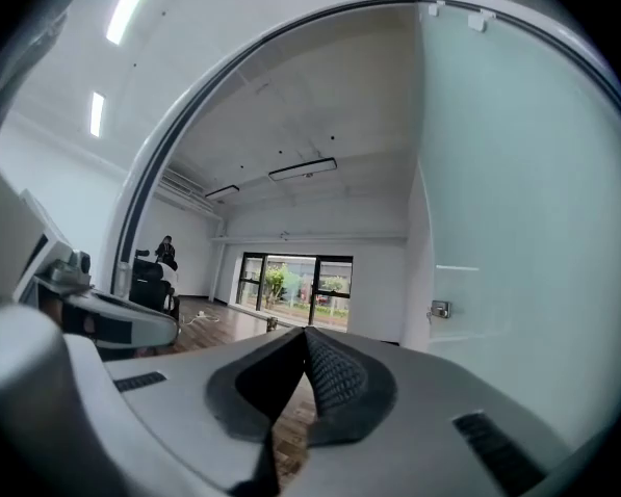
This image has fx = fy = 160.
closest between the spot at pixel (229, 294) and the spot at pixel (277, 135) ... spot at pixel (277, 135)
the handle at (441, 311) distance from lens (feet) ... 1.9
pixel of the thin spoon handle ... Thin spoon handle not visible.
